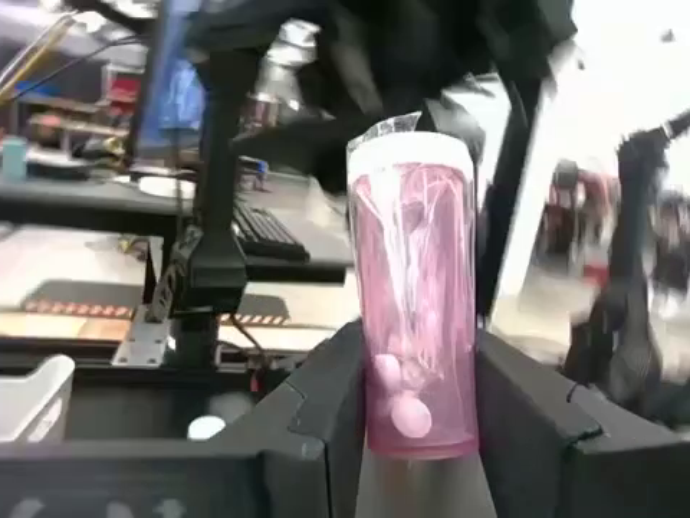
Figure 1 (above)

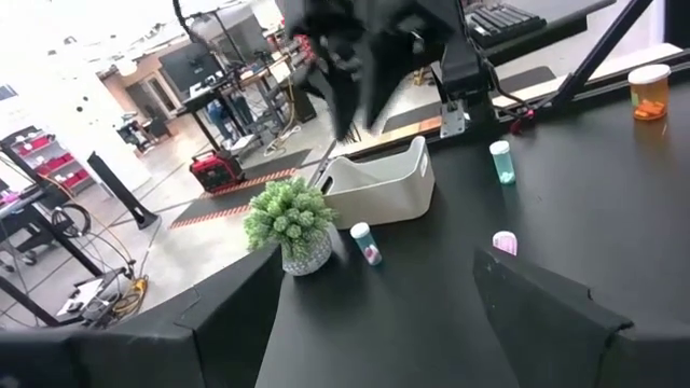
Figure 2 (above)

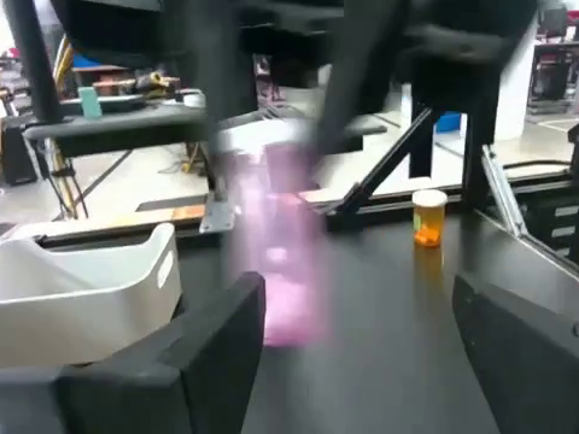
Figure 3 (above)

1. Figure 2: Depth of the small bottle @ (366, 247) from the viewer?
494 mm.
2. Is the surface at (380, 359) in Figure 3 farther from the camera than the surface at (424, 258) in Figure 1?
Yes.
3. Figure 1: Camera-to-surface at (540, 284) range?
4184 mm.
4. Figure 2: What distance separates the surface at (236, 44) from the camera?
4037 mm.
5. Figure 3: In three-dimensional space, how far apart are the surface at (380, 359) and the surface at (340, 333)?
50 mm.
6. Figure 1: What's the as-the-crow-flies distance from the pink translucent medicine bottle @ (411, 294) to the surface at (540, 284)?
4471 mm.
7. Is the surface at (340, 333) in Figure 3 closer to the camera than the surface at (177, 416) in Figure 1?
Yes.
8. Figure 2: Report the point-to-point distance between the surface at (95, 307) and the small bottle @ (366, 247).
2835 mm.
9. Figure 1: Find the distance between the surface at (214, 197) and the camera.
508 mm.
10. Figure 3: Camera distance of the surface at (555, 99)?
4264 mm.
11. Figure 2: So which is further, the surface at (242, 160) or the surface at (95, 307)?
The surface at (242, 160).
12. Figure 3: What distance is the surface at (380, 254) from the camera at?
504 mm.
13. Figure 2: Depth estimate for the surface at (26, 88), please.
3807 mm.
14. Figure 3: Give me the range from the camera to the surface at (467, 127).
574 mm.
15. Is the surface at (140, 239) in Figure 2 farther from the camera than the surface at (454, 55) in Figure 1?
Yes.
